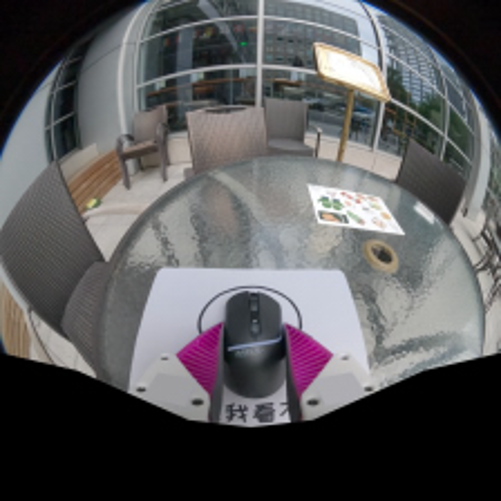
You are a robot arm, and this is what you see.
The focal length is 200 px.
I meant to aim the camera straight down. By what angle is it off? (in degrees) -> 44
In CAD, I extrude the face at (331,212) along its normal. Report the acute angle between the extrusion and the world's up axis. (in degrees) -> 1
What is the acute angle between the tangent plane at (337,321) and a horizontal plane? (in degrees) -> 0
